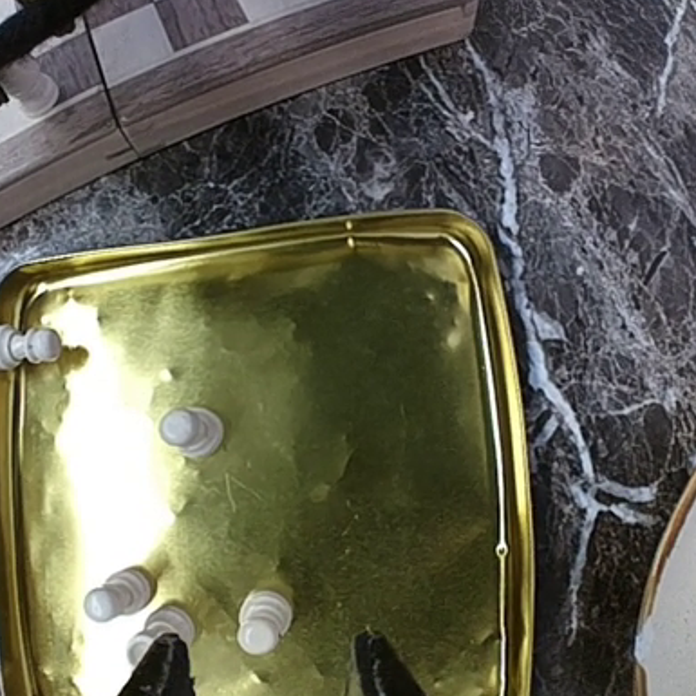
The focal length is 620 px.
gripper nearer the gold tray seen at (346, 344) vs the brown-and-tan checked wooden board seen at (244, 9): The gold tray
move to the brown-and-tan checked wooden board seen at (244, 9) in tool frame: Left: 0.9 cm, up: 11.1 cm, forward: 17.8 cm
